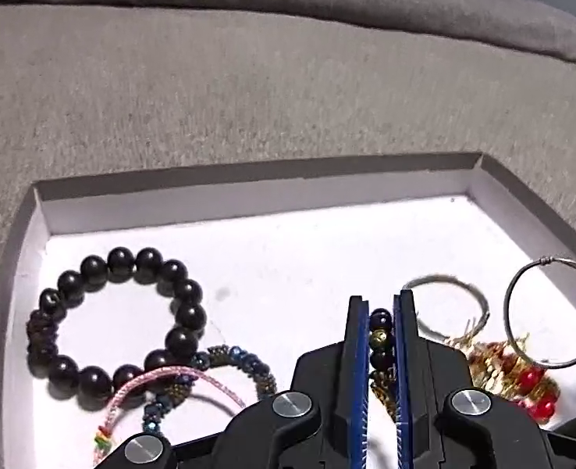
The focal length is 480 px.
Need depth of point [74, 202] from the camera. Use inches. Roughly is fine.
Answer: The depth is 10in.
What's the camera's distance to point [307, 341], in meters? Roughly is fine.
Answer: Roughly 0.22m.
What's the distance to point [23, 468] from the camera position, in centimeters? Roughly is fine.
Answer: Close to 14cm.
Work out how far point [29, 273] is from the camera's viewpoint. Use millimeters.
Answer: I'd estimate 211mm.
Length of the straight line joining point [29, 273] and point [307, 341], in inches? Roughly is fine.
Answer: Roughly 5in in a straight line.
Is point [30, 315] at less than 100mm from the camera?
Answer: No.
